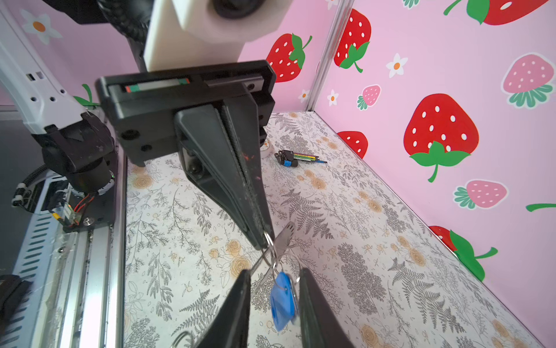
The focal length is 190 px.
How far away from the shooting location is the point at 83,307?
282 millimetres

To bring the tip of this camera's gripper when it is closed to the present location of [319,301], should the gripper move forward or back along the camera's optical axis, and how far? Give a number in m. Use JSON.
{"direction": "back", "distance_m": 0.023}

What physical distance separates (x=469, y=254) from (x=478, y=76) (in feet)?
1.366

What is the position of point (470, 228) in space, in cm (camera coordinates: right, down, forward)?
(50.1, 14.3, 50.0)

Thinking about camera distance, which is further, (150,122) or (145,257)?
(145,257)

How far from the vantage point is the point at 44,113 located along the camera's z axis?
0.277 meters

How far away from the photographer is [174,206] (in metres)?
0.424

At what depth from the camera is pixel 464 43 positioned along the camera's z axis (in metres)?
0.468

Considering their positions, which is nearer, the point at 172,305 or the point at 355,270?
the point at 172,305

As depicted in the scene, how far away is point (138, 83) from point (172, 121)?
0.074 feet

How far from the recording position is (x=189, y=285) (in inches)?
13.02

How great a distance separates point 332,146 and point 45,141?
0.709 meters

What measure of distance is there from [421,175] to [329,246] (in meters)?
0.374

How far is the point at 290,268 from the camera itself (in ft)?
1.275

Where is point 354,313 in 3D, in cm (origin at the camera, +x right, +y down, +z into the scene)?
(14.5, 24.8, 35.8)

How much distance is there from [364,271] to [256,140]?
0.429 m

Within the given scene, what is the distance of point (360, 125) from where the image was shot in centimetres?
74.1

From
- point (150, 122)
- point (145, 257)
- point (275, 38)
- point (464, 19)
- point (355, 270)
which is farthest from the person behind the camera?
point (275, 38)

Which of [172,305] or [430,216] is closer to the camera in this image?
[172,305]

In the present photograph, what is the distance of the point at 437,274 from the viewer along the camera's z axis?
17.91 inches

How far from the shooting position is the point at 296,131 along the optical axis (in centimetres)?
74.6

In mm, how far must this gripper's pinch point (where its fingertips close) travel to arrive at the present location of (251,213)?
33

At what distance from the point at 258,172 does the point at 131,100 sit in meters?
0.070

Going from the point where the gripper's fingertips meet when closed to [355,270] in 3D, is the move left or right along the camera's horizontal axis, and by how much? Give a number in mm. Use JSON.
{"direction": "right", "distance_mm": 172}

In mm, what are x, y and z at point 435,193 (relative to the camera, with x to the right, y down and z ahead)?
(459, 65, 556)

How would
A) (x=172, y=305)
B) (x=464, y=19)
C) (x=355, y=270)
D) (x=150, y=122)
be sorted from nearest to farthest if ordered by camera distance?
(x=150, y=122), (x=172, y=305), (x=355, y=270), (x=464, y=19)

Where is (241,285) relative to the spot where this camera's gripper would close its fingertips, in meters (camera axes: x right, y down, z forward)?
(-0.013, -0.006, -0.014)
